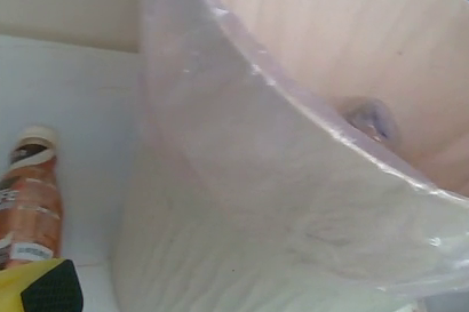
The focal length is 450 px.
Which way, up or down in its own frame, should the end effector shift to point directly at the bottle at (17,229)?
down
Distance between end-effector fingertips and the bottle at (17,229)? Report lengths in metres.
0.306 meters
